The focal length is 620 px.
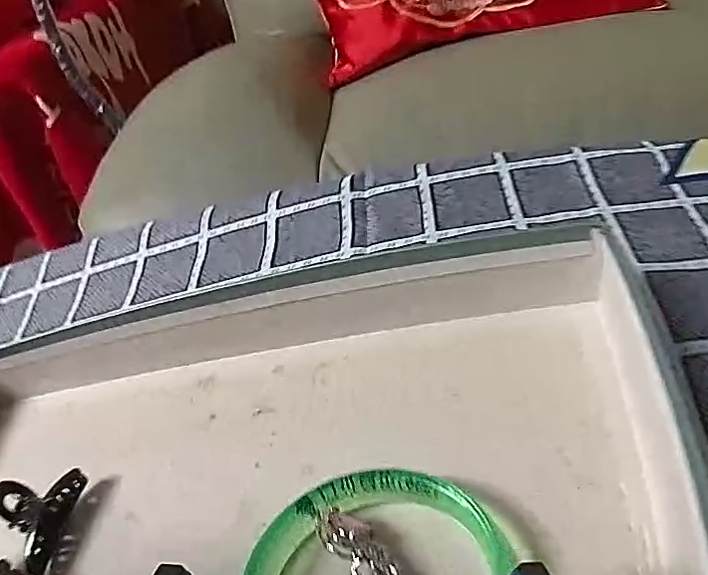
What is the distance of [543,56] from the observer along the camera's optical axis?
569 millimetres

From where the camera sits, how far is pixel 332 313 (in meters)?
0.22

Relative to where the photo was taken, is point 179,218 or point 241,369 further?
point 179,218

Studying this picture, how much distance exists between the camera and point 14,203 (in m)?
0.74

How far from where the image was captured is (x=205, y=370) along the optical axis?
0.776 ft

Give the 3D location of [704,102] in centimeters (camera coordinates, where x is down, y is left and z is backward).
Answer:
(-18.0, -30.3, -46.4)

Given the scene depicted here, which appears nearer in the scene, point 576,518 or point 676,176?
point 576,518

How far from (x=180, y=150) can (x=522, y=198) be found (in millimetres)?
386

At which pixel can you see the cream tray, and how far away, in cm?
[264, 389], 22.0 cm

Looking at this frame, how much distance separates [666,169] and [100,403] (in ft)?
0.91

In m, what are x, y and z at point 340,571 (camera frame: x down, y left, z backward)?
(0.080, 0.004, -0.161)

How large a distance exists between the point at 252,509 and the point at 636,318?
132mm

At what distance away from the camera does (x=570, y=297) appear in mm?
210

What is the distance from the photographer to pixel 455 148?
0.51 meters

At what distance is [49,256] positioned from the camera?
35.6 centimetres

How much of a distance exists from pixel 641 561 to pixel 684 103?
45.8 centimetres

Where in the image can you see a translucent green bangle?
[264, 570]

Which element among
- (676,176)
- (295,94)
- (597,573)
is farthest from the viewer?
(295,94)

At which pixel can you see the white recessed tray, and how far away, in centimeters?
(214, 430), 21.3 centimeters

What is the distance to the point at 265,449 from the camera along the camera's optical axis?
20.0 cm
